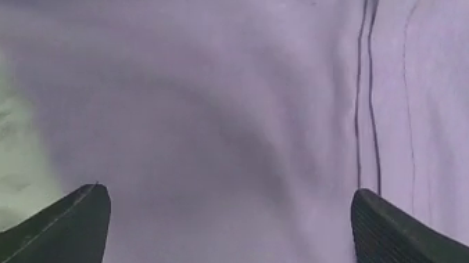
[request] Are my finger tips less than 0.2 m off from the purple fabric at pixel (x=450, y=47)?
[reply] Yes.
